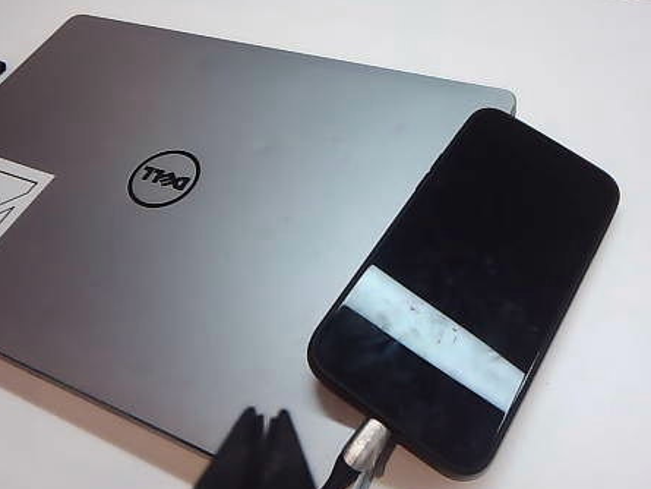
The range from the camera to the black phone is 0.281 m.
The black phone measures 0.080 m across.
